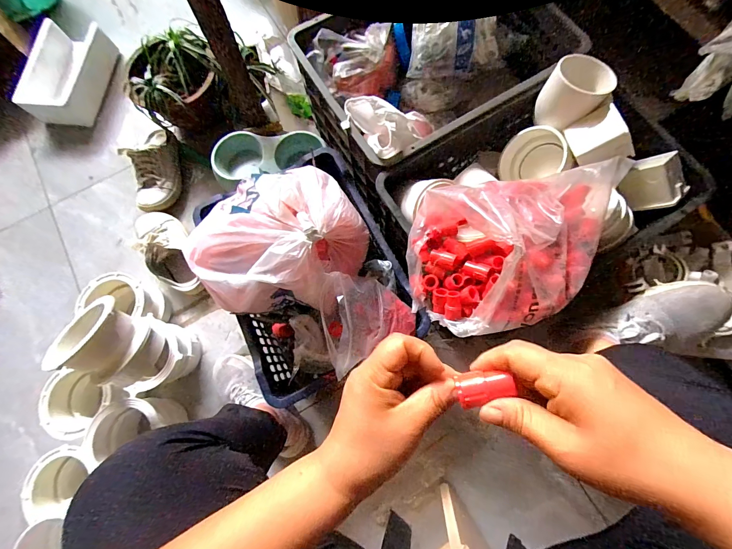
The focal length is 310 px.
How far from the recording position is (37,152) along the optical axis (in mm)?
940

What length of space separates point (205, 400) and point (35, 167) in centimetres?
87.6

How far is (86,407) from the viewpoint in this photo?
668 mm

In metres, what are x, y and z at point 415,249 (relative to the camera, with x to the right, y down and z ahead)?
(0.074, -0.037, 0.465)

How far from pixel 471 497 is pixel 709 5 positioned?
0.906 meters

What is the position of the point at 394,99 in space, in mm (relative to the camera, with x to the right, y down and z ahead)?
(63, -384, 690)

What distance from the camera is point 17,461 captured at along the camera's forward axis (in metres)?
0.784

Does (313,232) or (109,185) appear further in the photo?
(109,185)

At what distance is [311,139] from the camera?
0.764 m

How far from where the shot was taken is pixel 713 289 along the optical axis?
1.498 ft

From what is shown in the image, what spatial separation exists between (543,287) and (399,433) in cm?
31.5

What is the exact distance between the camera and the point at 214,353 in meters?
0.746

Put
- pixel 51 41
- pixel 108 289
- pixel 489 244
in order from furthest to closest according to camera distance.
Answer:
pixel 51 41
pixel 108 289
pixel 489 244

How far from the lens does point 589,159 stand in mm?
533

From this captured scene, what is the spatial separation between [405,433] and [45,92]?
136.9 cm

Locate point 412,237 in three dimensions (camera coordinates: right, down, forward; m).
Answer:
(0.071, -0.055, 0.476)

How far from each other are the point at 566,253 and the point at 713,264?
1.170ft

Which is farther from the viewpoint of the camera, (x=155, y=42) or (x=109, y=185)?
(x=109, y=185)

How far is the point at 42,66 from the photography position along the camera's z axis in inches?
37.01

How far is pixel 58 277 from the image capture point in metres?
0.833

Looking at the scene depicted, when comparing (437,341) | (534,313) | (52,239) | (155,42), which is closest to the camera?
(534,313)

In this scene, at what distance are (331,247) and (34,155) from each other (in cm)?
109.4

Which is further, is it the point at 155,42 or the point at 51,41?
the point at 51,41
